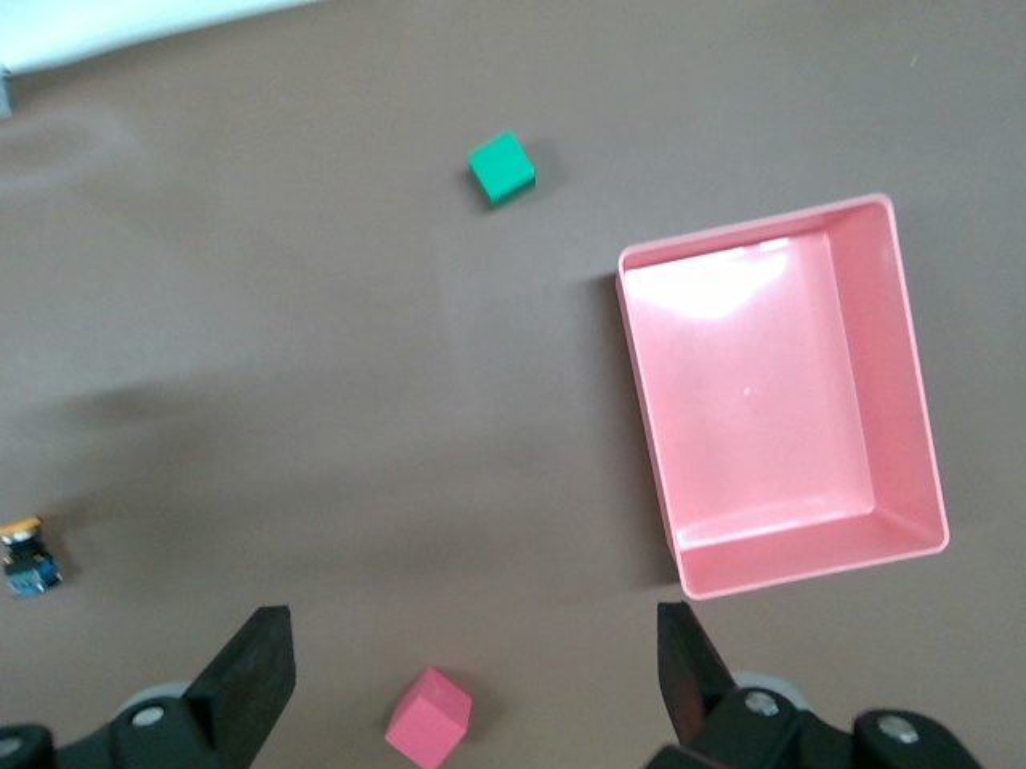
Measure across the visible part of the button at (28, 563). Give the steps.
Physical span ≈ 8.0 cm
Edges: (15, 522), (39, 594)
Apparent span = sqrt((39 - 15)^2 + (594 - 522)^2) = 76 px
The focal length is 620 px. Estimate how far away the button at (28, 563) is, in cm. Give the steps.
Depth = focal length * physical span / apparent span = 620 * 8.0 / 76 = 65.3 cm
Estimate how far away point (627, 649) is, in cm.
66.7
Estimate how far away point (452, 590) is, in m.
0.668
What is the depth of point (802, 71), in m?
0.620
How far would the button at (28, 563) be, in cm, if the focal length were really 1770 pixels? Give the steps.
Depth = focal length * physical span / apparent span = 1770 * 8.0 / 76 = 186.3 cm
